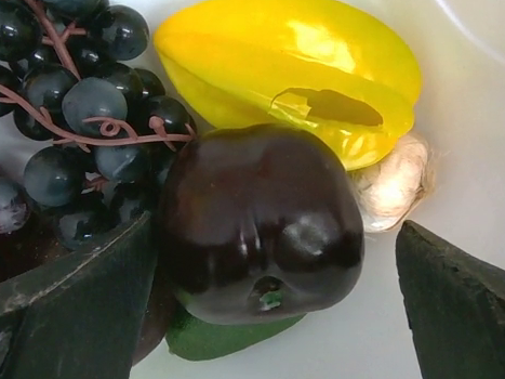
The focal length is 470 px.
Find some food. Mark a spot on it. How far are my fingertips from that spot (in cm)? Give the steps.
Where the fingertips would meet: pixel (274, 227), depth ≈ 14.9 cm
Food: pixel (258, 220), depth ≈ 12.1 cm
Forward = object depth - fingertip depth = 12.1 - 14.9 = -2.8 cm
Right of the fingertips ≈ -0.4 cm
Down from the fingertips ≈ -0.5 cm
Total distance = √(forward² + right² + down²) = √((-2.8)² + (-0.4)² + (-0.5)²) = 2.9 cm
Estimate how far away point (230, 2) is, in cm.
14.9
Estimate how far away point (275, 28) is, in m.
0.14
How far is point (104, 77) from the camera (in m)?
0.15
